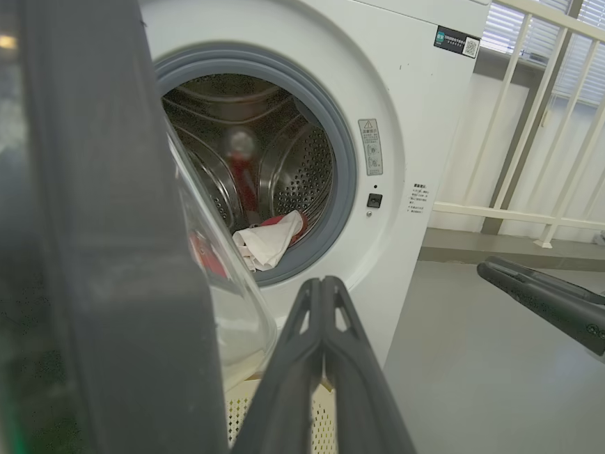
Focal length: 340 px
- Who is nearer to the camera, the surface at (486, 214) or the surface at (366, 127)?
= surface at (366, 127)
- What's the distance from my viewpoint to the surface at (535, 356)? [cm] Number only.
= 89.0
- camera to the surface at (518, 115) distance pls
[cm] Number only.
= 128.6
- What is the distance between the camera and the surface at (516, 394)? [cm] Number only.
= 76.2
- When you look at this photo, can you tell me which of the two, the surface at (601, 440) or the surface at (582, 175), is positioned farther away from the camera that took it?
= surface at (582, 175)
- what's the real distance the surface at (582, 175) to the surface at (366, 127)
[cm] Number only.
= 143.4
